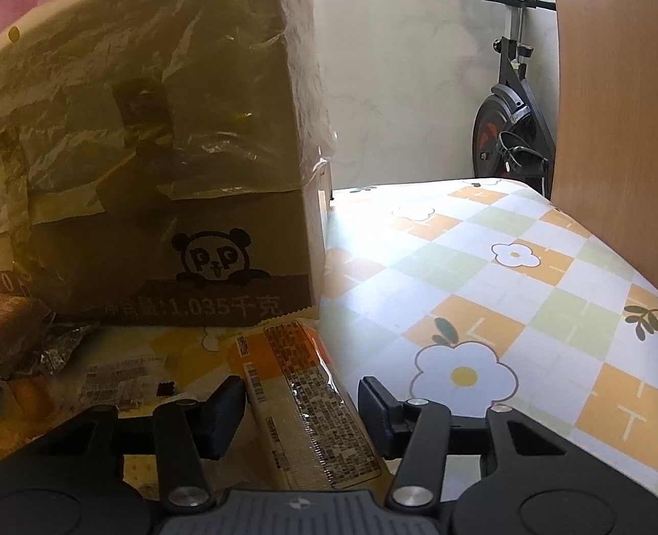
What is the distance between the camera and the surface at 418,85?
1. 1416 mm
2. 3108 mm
1
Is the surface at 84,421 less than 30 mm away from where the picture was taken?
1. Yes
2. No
2
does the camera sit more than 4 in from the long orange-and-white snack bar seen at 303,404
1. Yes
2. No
1
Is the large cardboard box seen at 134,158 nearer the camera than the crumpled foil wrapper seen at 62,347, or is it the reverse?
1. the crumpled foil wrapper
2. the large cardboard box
2
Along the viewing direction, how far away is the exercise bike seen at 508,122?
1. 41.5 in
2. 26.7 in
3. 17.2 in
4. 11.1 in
1
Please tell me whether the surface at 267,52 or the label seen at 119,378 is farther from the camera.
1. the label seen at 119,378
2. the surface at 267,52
1
